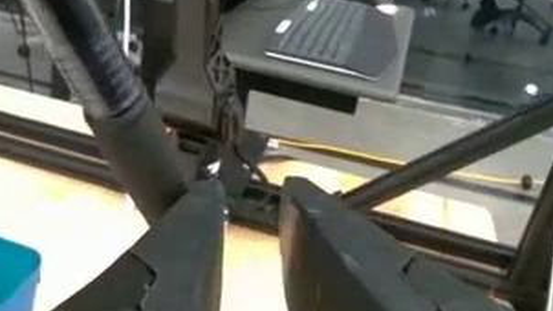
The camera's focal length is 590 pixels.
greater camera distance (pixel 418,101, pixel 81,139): pixel 418,101
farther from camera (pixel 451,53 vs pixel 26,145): pixel 451,53
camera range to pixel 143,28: 0.991m
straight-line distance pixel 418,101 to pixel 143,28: 2.589m
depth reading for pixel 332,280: 0.084m
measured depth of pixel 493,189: 2.607m
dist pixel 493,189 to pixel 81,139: 2.196m
